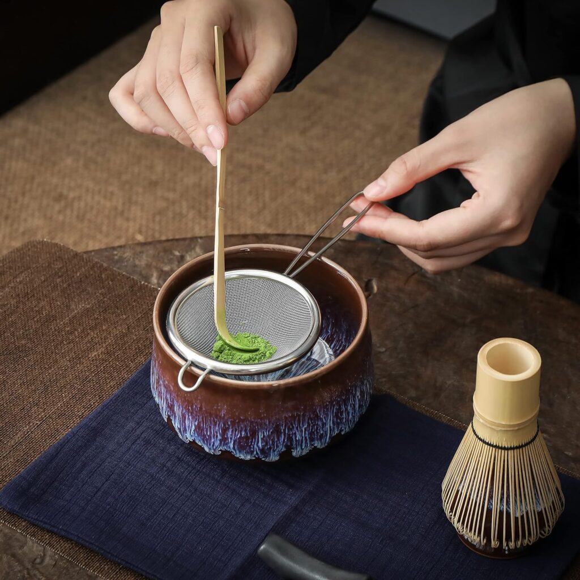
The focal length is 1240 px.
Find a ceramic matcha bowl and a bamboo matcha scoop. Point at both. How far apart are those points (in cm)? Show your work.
Ceramic matcha bowl: pixel (271, 397), depth ≈ 61.4 cm
Bamboo matcha scoop: pixel (220, 209), depth ≈ 64.8 cm
Difference across the image ≈ 9.9 cm
Depth difference = 64.8 − 61.4 = 3.4 cm
Straight-line distance = √(difference across the image² + depth difference²) = √(9.9² + 3.4²) = 10.5 cm
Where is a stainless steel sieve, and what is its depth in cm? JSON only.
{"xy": [251, 313], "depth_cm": 69.4}
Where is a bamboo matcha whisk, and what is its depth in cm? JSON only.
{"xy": [503, 458], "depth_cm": 58.6}
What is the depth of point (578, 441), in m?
0.68
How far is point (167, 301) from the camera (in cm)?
67.2
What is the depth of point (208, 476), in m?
0.65
